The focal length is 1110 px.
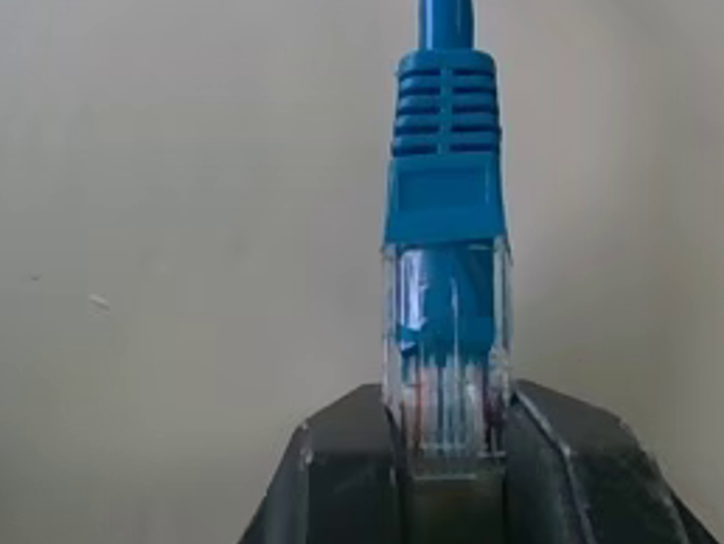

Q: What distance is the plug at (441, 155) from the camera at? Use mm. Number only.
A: 101
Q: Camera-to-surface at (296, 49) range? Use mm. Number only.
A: 135
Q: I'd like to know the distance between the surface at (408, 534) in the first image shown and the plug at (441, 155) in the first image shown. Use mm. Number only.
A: 40
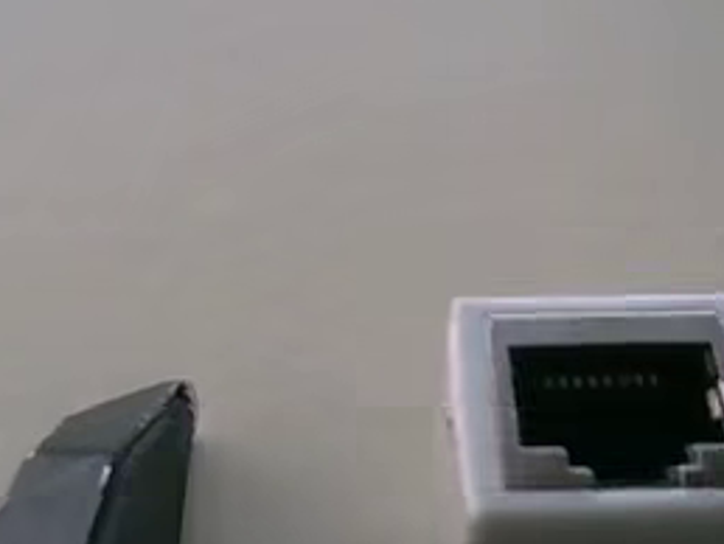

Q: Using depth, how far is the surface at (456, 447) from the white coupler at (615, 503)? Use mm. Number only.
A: 12
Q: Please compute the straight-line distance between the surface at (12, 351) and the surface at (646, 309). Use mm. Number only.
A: 68
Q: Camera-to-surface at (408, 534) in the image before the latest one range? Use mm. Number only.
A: 71
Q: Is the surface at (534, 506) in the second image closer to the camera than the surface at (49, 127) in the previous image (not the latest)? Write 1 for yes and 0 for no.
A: 1
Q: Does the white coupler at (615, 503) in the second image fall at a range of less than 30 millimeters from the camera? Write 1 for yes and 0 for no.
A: 0
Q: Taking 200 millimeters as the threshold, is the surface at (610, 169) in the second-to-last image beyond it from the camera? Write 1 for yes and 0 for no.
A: 0
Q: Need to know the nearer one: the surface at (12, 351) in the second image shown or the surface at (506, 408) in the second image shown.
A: surface at (506, 408) in the second image shown
